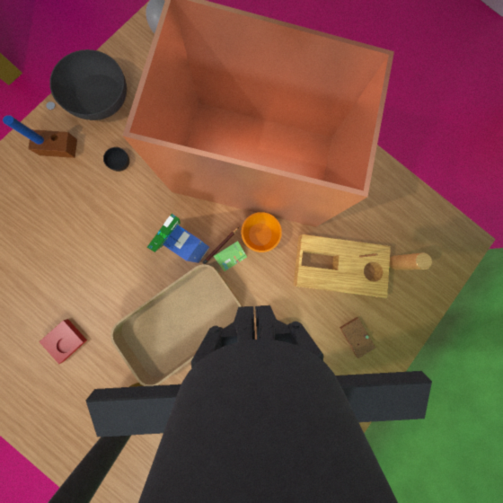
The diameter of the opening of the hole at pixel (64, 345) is 3.2 cm.
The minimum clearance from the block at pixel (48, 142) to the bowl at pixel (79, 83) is 3.9 cm.
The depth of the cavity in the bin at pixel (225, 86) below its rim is 20.2 cm.
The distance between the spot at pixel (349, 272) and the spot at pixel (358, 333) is 14.3 cm.
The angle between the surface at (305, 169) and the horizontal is 0 degrees.
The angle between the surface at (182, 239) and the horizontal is 0 degrees.
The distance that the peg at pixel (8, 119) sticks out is 6.3 cm.
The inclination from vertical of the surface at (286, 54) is 0 degrees.
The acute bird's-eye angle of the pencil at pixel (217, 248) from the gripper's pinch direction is 43 degrees.
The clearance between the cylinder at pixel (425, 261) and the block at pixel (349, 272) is 1.8 cm.
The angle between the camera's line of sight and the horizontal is 84 degrees.
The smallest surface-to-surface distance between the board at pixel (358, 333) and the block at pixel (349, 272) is 5.4 cm.
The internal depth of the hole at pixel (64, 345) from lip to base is 0.4 cm.
